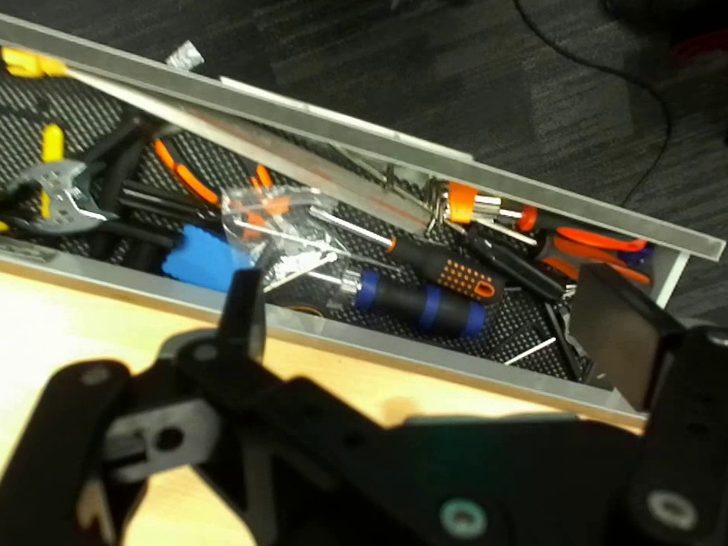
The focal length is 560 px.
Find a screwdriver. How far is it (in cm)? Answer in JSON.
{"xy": [445, 314], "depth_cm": 51.0}
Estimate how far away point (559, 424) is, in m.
0.090
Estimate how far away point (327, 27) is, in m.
1.228
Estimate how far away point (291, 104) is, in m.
0.459
